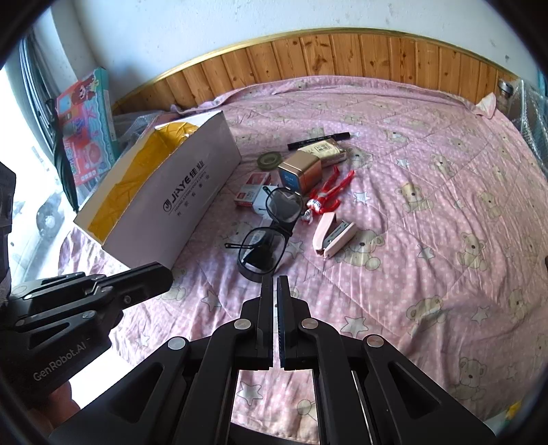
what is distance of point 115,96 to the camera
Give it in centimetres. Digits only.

68.9

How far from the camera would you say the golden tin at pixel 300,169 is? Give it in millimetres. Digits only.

298

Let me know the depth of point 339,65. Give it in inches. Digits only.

19.6

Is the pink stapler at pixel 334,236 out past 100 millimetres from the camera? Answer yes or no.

Yes

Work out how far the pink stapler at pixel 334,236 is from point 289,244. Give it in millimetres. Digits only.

60

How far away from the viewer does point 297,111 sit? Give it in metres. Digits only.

0.519

